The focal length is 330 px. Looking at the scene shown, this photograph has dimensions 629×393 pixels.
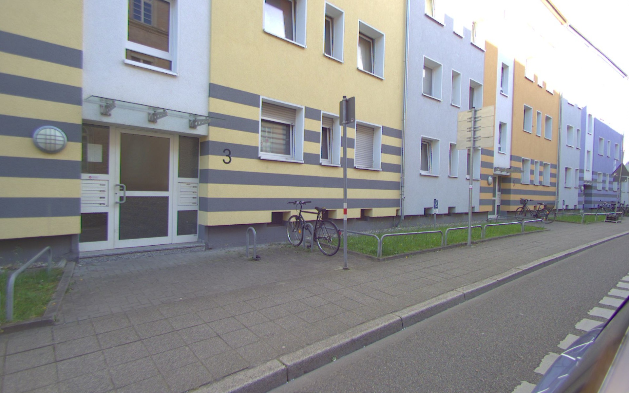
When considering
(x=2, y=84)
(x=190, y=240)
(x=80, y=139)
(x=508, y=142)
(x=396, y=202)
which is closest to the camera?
(x=2, y=84)

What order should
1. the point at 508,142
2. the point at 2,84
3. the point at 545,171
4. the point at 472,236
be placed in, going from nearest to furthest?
1. the point at 2,84
2. the point at 472,236
3. the point at 508,142
4. the point at 545,171

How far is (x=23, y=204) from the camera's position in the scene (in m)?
4.69

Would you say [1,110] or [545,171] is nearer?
[1,110]

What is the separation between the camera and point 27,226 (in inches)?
186

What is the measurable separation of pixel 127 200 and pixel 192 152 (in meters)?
1.51

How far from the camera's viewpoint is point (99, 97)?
5306mm

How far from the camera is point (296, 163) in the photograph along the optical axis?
8.00 metres

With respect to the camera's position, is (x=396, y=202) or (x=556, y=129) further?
(x=556, y=129)

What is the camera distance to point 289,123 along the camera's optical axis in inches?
332

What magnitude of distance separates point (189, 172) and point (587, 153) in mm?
28662

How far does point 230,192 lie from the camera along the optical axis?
6.87 m

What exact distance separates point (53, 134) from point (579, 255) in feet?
36.8

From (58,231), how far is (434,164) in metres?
11.7

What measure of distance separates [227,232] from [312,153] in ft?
9.46

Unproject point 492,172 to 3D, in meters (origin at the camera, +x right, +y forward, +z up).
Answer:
(8.40, 15.02, 0.89)

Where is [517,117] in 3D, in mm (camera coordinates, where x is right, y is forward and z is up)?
(10550, 16593, 3705)

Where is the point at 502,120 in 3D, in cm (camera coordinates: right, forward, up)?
(944, 1597, 344)

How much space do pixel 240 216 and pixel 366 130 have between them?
200 inches

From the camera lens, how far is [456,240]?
865 centimetres

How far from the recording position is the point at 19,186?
4672 millimetres

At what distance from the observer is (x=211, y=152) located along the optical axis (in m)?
6.53
